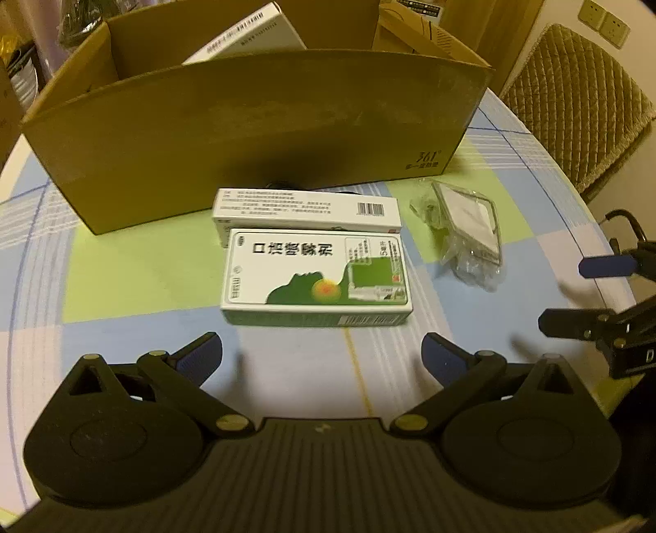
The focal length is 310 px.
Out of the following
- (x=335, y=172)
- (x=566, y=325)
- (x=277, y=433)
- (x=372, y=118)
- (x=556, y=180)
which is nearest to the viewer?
(x=277, y=433)

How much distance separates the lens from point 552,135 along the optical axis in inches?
27.08

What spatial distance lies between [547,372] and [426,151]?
0.784 feet

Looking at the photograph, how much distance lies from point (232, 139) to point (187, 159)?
0.117 feet

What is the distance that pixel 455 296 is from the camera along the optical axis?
23.7cm

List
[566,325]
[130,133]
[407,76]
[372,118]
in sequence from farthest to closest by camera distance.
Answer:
[372,118] > [407,76] > [130,133] > [566,325]

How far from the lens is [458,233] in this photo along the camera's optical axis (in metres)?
0.21

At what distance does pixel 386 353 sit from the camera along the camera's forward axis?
0.21m

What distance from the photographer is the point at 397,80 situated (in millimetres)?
184

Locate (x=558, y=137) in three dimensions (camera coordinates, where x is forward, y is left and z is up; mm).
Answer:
(668, -711, 384)

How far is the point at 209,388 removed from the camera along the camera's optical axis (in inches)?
7.21

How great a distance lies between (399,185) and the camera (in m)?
0.29

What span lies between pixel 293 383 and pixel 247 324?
0.05 m

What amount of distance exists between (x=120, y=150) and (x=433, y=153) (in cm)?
26.8

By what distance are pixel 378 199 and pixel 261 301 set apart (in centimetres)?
11.2

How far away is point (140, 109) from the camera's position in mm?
145

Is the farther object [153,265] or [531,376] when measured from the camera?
[153,265]

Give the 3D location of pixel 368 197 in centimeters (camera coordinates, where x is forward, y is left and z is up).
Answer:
(22.2, -3.3, 4.9)

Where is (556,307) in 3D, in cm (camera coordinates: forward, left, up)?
(24.1, -23.5, -4.4)

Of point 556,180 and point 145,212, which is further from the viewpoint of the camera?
point 556,180

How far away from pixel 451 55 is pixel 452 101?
0.210 feet

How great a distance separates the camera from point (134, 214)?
223 millimetres
